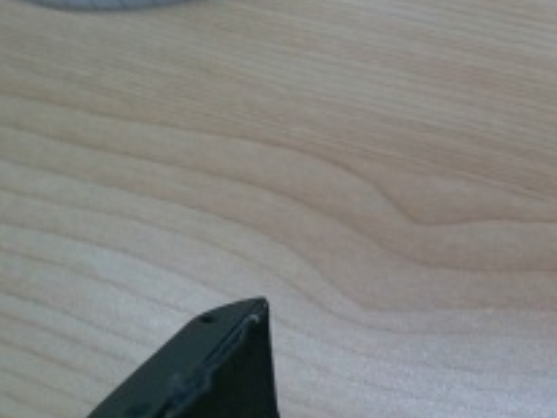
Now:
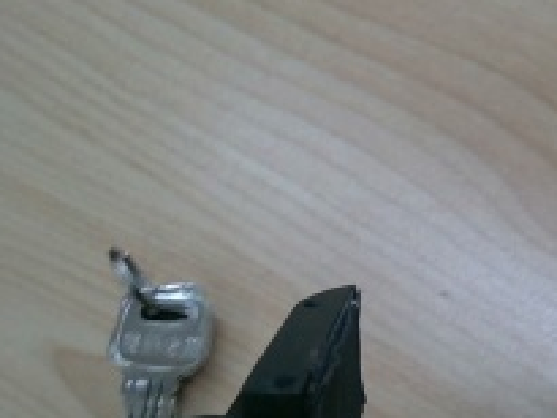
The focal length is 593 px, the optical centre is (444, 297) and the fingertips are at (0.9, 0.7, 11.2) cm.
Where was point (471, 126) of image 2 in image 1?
[259, 207]
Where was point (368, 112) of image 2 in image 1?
[140, 215]
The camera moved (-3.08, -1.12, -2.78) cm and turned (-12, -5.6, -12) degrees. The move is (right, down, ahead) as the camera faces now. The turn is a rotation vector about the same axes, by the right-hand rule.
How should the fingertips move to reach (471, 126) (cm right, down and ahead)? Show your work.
Same point in image 1: (259, 207)
Lens distortion: small
Without the rotation = (259, 207) rotated by (12, 5.6, 12) degrees = (348, 46)
Parallax in x = 348 - 471 = -123 px
Pixels from centre = 348 - 444 = -96 px
Depth = (focal length × move right - pixels from centre × move ahead) / parallax = (593 × (-3.08) - (-96) × (-2.78)) / (-123) = (-1826.44 - 266.88) / (-123) = -2093.32 / (-123) = 17.0 cm
Right of the camera = (x - centre x) × depth / focal length = (471 - 444) × 17.0 / 593 = 0.8 cm
Down from the camera = (y - centre y) × depth / focal length = (126 - 297) × 17.0 / 593 = -4.9 cm
From the fingertips = (right, down, depth) - fingertips = (0.8, -4.9, 17.0) - (0.9, 0.7, 11.2) = (-0.1, -5.6, 5.8) cm
If I closed now, would that point be between the fingertips? no
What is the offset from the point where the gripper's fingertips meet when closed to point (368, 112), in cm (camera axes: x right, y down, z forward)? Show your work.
Same point in image 1: (140, 215)
Lens distortion: small
Without the rotation = (140, 215) rotated by (12, 5.6, 12) degrees = (230, 32)
Parallax in x = 230 - 368 = -138 px
Pixels from centre = 230 - 444 = -214 px
Depth = (focal length × move right - pixels from centre × move ahead) / parallax = (593 × (-3.08) - (-214) × (-2.78)) / (-138) = (-1826.44 - 594.92) / (-138) = -2421.36 / (-138) = 17.5 cm
Right of the camera = (x - centre x) × depth / focal length = (368 - 444) × 17.5 / 593 = -2.2 cm
Down from the camera = (y - centre y) × depth / focal length = (112 - 297) × 17.5 / 593 = -5.5 cm
From the fingertips = (right, down, depth) - fingertips = (-2.2, -5.5, 17.5) - (0.9, 0.7, 11.2) = (-3.1, -6.2, 6.3) cm
If I closed now, would that point be between the fingertips? no
